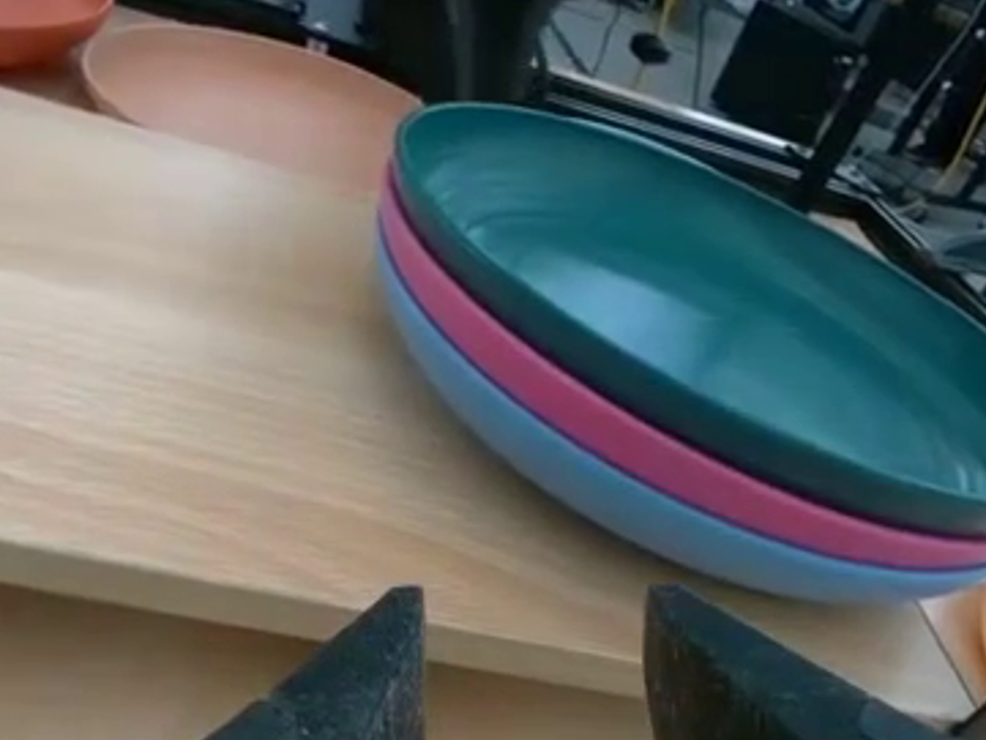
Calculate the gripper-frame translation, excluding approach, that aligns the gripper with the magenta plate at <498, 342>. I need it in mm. 4 millimeters left / 17 millimeters up.
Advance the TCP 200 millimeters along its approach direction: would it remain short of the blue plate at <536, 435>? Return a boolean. False
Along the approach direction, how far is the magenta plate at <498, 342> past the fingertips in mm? ~78 millimeters.
